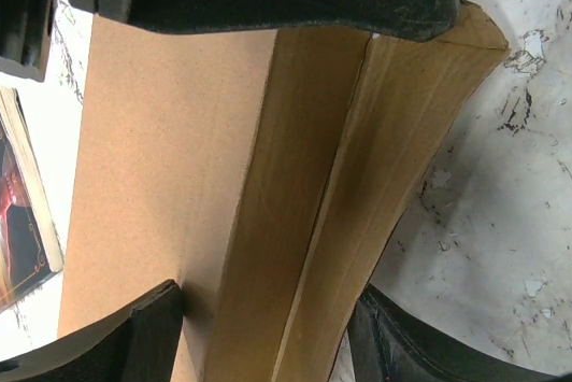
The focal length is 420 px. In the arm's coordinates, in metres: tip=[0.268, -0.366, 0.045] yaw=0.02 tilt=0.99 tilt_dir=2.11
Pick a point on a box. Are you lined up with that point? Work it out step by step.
Box: at (217, 168)
Spot straight below the gripper: (265, 290)
Offset right in the picture ≈ 0.001 m
Offset up in the picture ≈ 0.041 m
Picture right, in the arm's axes = (cos(yaw), sin(yaw)) = (cos(0.02), sin(0.02)) = (1.000, 0.020)
Picture up, in the arm's axes = (-sin(yaw), cos(yaw)) = (-0.020, 1.000)
Move = offset right · picture right + offset up · picture up = 0.001 · (1.000, 0.020) + 0.041 · (-0.020, 1.000) = (0.000, 0.041) m
Target = tip + move = (0.268, -0.366) + (0.000, 0.041) = (0.268, -0.325) m
Distance to move = √(0.000² + 0.041²) = 0.041 m
Lined up (within 0.02 m)? 0.041 ≥ 0.02, so no
